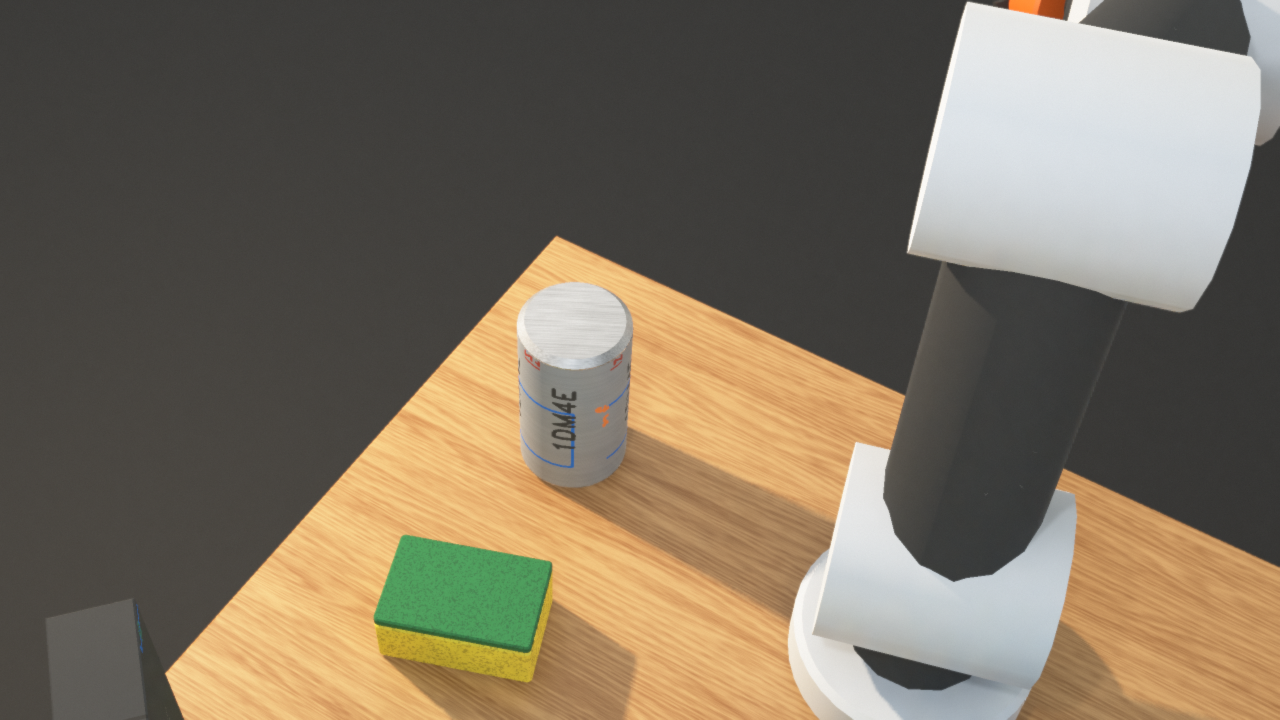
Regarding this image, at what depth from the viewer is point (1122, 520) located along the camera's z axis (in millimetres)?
928

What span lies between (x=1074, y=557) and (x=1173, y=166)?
0.405 m

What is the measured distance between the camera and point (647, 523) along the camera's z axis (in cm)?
91.1

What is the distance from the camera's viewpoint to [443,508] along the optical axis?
35.89 inches

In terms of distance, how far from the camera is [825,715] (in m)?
0.820

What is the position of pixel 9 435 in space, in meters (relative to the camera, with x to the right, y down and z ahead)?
(-0.789, 0.094, 1.881)

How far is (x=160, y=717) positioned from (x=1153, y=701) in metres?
0.536

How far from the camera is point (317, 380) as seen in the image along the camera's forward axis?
6.427 ft

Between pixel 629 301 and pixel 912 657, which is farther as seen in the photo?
pixel 629 301

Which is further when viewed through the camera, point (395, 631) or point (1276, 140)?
point (1276, 140)

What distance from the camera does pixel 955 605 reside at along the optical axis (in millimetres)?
734

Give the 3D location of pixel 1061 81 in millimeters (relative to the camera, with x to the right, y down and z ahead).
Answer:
(159, -105, 567)

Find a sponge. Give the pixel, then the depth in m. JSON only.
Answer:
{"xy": [464, 608], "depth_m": 0.822}

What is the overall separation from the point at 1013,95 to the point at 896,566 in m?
0.263

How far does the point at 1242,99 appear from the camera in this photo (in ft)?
1.842

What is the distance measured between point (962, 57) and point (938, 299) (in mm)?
124

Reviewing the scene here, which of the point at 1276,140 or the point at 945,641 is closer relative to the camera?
the point at 945,641

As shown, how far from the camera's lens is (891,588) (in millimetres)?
739
